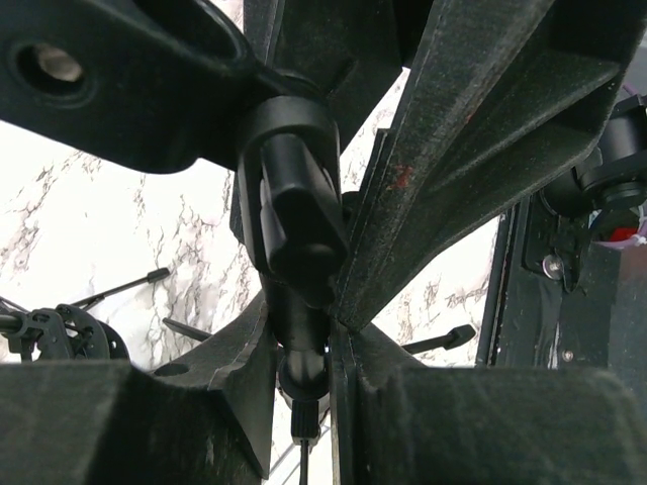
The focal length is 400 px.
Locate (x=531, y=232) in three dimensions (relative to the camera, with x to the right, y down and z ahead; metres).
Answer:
(0.236, -0.017, 0.453)

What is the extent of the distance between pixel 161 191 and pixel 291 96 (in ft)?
1.339

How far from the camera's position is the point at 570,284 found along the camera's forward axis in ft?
1.451

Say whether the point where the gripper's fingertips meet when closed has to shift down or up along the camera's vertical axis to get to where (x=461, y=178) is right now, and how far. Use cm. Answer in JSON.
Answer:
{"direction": "up", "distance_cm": 3.4}

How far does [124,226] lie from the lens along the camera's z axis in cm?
42.2

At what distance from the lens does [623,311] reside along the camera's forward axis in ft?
1.453

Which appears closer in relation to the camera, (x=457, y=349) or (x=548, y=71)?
(x=548, y=71)

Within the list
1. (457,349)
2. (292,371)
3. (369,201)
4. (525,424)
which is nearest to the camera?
(525,424)

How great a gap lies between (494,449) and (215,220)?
16.75 inches

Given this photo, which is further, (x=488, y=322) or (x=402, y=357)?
(x=488, y=322)

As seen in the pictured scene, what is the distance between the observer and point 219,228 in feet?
1.410

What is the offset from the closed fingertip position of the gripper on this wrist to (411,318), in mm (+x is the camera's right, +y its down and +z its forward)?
(98, 58, 274)

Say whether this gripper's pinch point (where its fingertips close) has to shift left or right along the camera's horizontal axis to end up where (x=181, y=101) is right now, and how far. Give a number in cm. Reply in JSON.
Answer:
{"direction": "left", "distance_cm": 1.6}

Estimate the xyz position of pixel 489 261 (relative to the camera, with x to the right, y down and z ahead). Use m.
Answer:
(0.186, 0.016, 0.448)

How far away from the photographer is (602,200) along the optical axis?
1.216 ft

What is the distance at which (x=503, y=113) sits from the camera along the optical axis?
8.4cm

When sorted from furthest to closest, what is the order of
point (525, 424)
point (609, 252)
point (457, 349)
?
point (609, 252), point (457, 349), point (525, 424)

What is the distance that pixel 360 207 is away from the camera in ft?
0.268

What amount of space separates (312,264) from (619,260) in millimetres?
517

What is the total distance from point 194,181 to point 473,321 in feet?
1.128

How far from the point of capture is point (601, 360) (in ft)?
1.399

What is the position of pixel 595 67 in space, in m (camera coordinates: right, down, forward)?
(0.056, -0.038, 0.082)

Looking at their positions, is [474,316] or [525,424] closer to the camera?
[525,424]

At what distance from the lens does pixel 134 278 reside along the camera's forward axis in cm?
40.9

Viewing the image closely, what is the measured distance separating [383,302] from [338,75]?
6.1cm

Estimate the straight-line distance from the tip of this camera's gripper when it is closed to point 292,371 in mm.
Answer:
32
